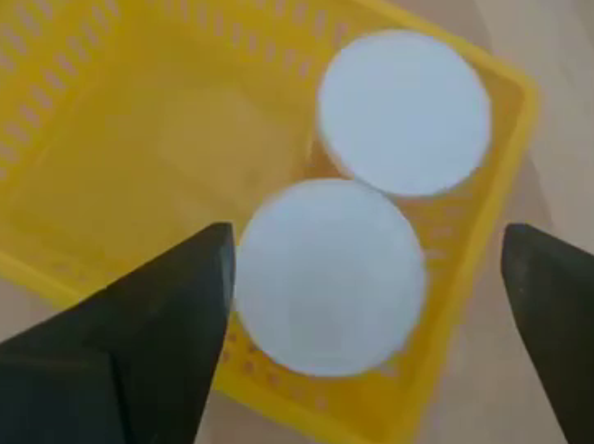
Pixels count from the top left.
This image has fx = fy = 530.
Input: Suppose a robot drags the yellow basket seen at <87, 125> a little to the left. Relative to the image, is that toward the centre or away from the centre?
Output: away from the centre
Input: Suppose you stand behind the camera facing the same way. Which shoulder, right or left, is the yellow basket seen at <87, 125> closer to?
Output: left
